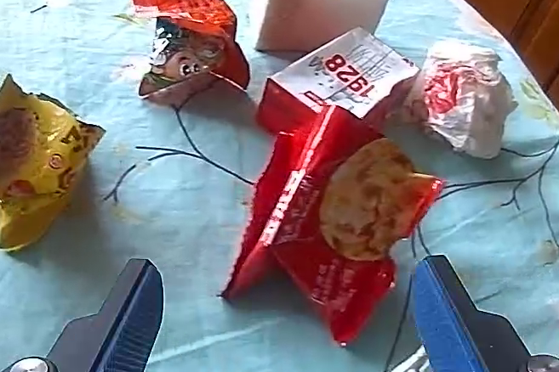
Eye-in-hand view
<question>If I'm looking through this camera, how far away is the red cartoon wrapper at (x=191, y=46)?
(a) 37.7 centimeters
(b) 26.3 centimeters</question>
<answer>(b)</answer>
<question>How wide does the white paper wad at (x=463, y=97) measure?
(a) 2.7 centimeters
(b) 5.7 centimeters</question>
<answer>(b)</answer>
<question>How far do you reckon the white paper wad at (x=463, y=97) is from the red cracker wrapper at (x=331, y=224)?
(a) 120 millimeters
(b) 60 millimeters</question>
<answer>(a)</answer>
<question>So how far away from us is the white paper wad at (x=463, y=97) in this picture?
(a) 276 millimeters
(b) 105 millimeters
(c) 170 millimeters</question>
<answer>(a)</answer>
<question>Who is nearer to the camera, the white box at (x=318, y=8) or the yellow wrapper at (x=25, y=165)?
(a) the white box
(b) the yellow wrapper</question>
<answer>(b)</answer>
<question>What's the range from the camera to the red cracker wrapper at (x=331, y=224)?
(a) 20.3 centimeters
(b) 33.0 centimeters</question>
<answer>(a)</answer>
